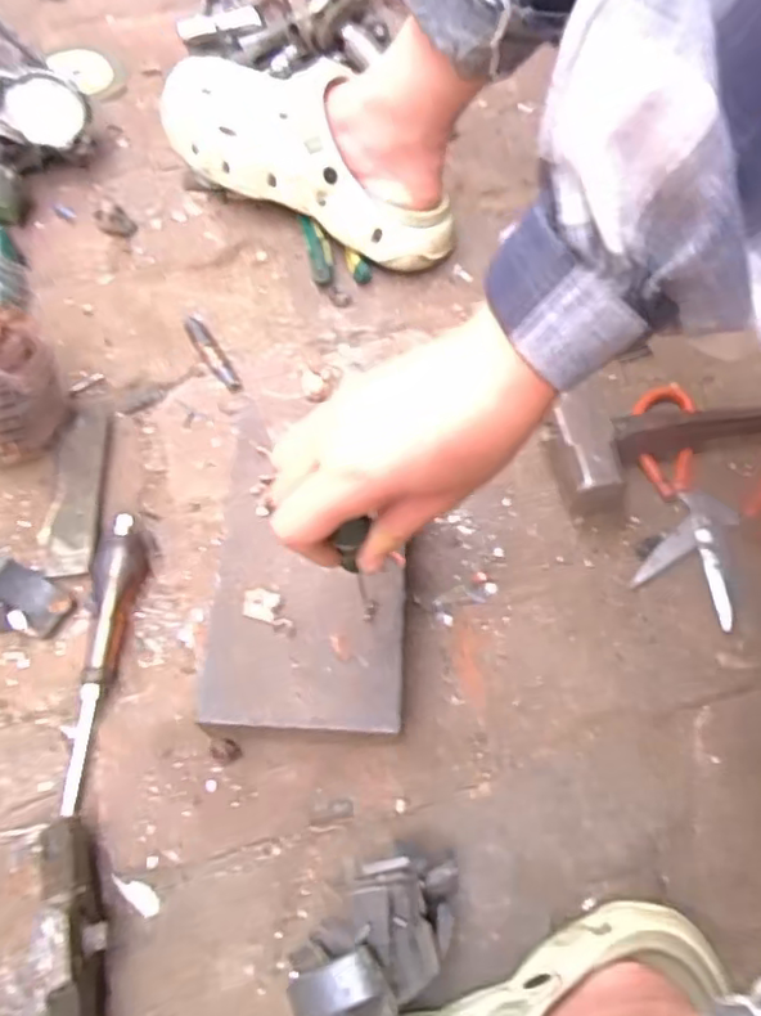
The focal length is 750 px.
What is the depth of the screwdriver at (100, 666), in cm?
50.1
